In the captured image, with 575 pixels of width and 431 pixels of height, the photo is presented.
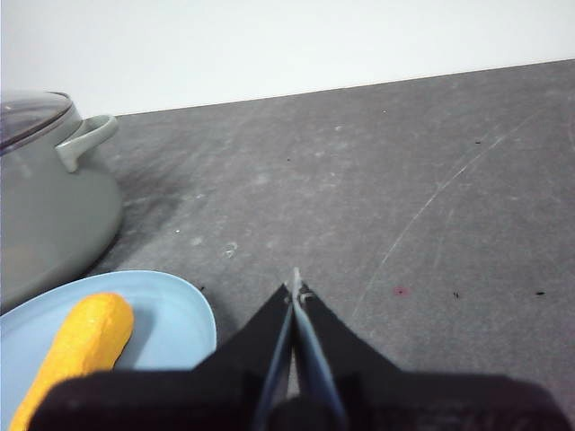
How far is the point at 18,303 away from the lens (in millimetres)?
317

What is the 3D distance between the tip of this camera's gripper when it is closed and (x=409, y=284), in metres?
0.185

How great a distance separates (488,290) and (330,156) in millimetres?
275

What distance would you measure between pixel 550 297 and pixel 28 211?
374mm

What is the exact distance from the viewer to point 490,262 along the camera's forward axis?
0.984ft

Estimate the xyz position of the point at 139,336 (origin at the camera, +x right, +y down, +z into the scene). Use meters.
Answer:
(-0.112, 0.088, 0.293)

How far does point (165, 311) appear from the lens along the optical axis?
0.307 metres

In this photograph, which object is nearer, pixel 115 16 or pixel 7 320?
pixel 7 320

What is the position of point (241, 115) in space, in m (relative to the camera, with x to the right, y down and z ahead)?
(-0.094, -0.174, 0.713)

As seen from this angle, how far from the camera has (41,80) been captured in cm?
82.7

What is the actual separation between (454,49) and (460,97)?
0.124 metres

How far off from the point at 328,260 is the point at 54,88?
778mm

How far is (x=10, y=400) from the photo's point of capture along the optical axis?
261 mm

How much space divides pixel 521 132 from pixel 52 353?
19.50 inches

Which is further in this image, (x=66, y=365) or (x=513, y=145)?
(x=513, y=145)

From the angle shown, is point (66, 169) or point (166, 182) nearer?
point (66, 169)

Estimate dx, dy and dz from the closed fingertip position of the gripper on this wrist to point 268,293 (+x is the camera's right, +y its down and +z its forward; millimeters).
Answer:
(-21, 36, 183)

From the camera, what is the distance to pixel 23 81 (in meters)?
0.834

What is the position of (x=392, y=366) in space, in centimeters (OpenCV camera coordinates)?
(2.0, 3.1, 8.2)

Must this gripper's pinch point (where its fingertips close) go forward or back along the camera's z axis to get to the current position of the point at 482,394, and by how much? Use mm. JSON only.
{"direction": "back", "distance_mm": 79}

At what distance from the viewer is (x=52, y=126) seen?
1.069 ft

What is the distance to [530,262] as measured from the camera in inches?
11.53

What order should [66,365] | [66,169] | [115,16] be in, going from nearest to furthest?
[66,365] → [66,169] → [115,16]

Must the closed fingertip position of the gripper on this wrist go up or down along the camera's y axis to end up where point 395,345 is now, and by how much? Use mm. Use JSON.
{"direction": "down", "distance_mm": 56}

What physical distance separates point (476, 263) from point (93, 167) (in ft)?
1.072

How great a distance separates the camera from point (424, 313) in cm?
27.1

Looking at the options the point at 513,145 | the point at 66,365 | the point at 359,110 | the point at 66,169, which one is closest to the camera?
the point at 66,365
